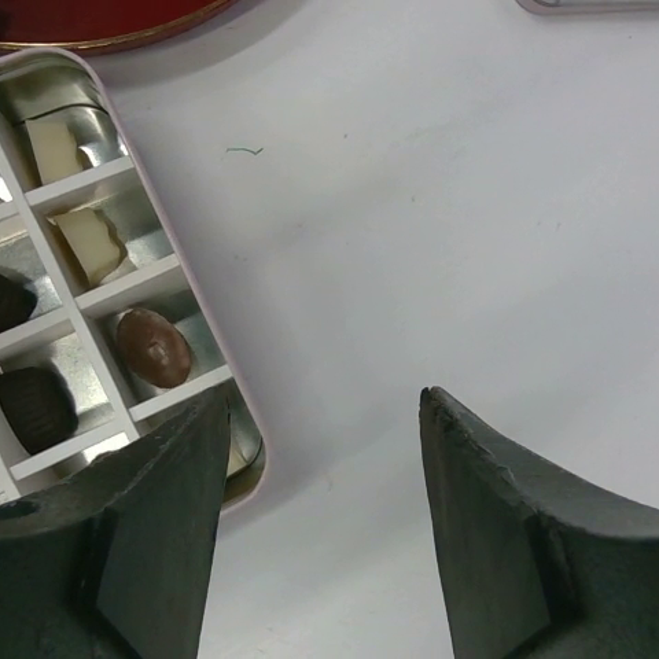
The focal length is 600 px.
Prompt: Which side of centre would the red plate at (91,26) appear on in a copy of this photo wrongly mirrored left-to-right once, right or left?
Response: right

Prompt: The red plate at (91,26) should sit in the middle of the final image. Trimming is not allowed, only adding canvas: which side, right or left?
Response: left

